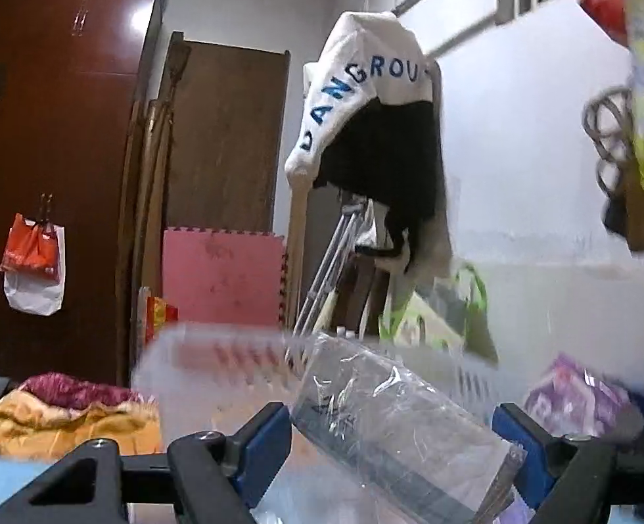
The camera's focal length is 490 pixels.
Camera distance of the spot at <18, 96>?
About 2.06 m
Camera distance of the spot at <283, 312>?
About 2.94 m
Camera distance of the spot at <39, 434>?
About 0.95 m
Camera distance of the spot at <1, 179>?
About 2.06 m
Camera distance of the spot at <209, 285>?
About 2.80 m
